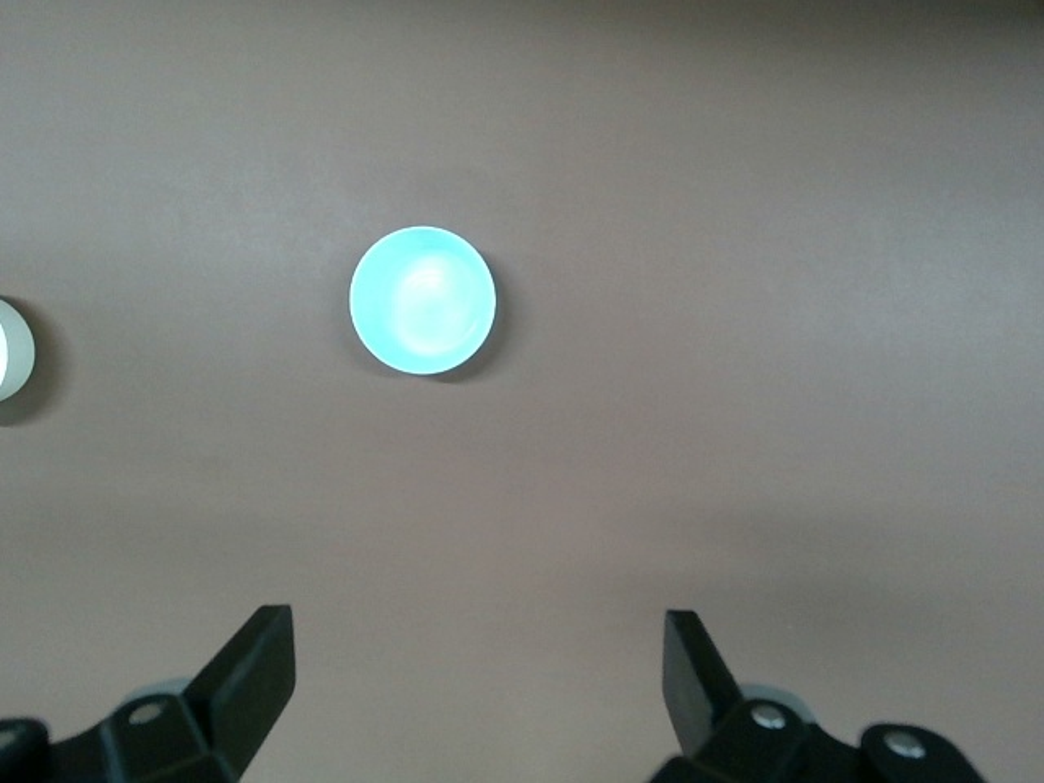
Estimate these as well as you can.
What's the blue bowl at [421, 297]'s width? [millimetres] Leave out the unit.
120
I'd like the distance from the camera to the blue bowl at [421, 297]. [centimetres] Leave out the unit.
56
